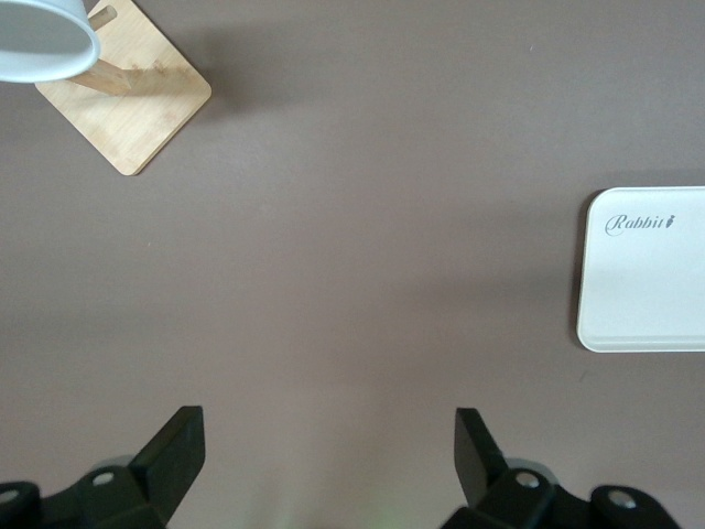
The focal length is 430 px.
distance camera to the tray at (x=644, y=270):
0.56 meters
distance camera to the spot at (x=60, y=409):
0.62 meters
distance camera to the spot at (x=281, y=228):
0.56 meters
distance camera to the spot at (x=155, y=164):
0.55 meters
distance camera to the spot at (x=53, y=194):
0.56 meters
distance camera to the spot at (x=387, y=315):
0.59 meters
